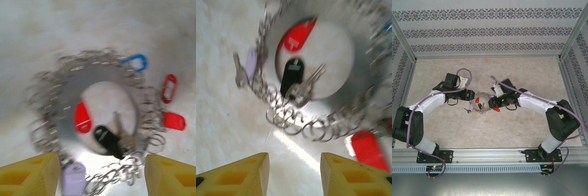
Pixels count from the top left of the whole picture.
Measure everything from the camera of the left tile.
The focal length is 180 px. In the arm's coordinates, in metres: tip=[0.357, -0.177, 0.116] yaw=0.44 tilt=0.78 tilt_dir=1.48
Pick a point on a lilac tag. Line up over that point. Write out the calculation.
Lilac tag: at (73, 179)
Where the gripper would land: (58, 147)
Error right in the picture ≈ 0.017 m
Error up in the picture ≈ -0.032 m
Picture right, in the arm's axes = (cos(yaw), sin(yaw)) = (cos(0.44), sin(0.44)) = (0.905, 0.426)
Picture up, in the arm's axes = (-sin(yaw), cos(yaw)) = (-0.426, 0.905)
Move = error right * picture right + error up * picture up = 0.017 * (0.905, 0.426) + (-0.032) * (-0.426, 0.905) = (0.029, -0.022) m
Target = tip + move = (0.357, -0.177) + (0.029, -0.022) = (0.386, -0.199) m
Distance to move = sqrt(0.029^2 + (-0.022)^2) = 0.036 m
Lined up already (within 0.02 m)? 0.036 >= 0.02, so no
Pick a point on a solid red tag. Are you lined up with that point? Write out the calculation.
Solid red tag: at (172, 121)
Where the gripper would land: (58, 147)
Error right in the picture ≈ 0.160 m
Error up in the picture ≈ 0.032 m
Picture right, in the arm's axes = (cos(yaw), sin(yaw)) = (cos(0.44), sin(0.44)) = (0.905, 0.426)
Picture up, in the arm's axes = (-sin(yaw), cos(yaw)) = (-0.426, 0.905)
Move = error right * picture right + error up * picture up = 0.160 * (0.905, 0.426) + 0.032 * (-0.426, 0.905) = (0.131, 0.097) m
Target = tip + move = (0.357, -0.177) + (0.131, 0.097) = (0.488, -0.080) m
Distance to move = sqrt(0.131^2 + 0.097^2) = 0.163 m
Lined up (within 0.02 m)? 0.163 >= 0.02, so no
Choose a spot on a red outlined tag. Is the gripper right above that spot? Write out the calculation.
Red outlined tag: at (169, 87)
Where the gripper would land: (58, 147)
Error right in the picture ≈ 0.159 m
Error up in the picture ≈ 0.081 m
Picture right, in the arm's axes = (cos(yaw), sin(yaw)) = (cos(0.44), sin(0.44)) = (0.905, 0.426)
Picture up, in the arm's axes = (-sin(yaw), cos(yaw)) = (-0.426, 0.905)
Move = error right * picture right + error up * picture up = 0.159 * (0.905, 0.426) + 0.081 * (-0.426, 0.905) = (0.109, 0.141) m
Target = tip + move = (0.357, -0.177) + (0.109, 0.141) = (0.466, -0.036) m
Distance to move = sqrt(0.109^2 + 0.141^2) = 0.178 m
Lined up (within 0.02 m)? 0.178 >= 0.02, so no
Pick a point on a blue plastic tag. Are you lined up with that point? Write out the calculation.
Blue plastic tag: at (135, 61)
Where the gripper would land: (58, 147)
Error right in the picture ≈ 0.099 m
Error up in the picture ≈ 0.111 m
Picture right, in the arm's axes = (cos(yaw), sin(yaw)) = (cos(0.44), sin(0.44)) = (0.905, 0.426)
Picture up, in the arm's axes = (-sin(yaw), cos(yaw)) = (-0.426, 0.905)
Move = error right * picture right + error up * picture up = 0.099 * (0.905, 0.426) + 0.111 * (-0.426, 0.905) = (0.042, 0.143) m
Target = tip + move = (0.357, -0.177) + (0.042, 0.143) = (0.399, -0.034) m
Distance to move = sqrt(0.042^2 + 0.143^2) = 0.149 m
Lined up (within 0.02 m)? 0.149 >= 0.02, so no
